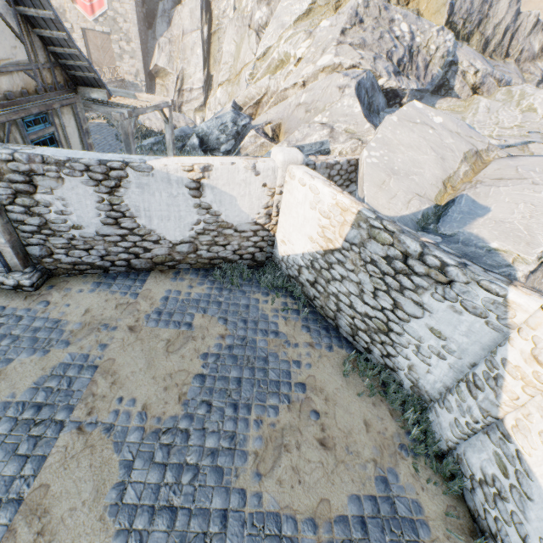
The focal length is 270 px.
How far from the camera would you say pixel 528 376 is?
342 centimetres

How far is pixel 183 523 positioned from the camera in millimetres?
3686

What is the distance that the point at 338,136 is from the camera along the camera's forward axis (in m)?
9.54

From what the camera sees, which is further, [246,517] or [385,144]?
[385,144]

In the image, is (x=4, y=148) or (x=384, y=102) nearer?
(x=4, y=148)

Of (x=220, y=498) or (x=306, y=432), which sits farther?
(x=306, y=432)

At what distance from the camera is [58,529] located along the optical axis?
11.5 feet

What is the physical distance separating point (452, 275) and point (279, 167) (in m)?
4.23

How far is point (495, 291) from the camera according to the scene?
3.77m

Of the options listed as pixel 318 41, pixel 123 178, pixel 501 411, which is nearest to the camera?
pixel 501 411

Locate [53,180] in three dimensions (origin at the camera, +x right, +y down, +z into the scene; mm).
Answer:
(-4372, -1825, 5434)

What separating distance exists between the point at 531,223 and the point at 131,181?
7514mm

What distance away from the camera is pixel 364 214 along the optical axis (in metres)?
5.14

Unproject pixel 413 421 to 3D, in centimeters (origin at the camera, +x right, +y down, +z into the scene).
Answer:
(264, 278, 504)

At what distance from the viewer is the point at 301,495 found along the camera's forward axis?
13.4 feet

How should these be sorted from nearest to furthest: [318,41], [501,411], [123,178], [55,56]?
[501,411] → [123,178] → [55,56] → [318,41]

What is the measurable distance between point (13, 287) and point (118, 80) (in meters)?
33.9

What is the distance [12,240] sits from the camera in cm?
590

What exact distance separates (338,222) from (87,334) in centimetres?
575

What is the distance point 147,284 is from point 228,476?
4.74 m

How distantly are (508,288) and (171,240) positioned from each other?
6.76 metres

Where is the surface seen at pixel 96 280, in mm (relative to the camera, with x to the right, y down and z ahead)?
(-4449, 226, 6895)

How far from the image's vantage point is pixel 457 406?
4461mm
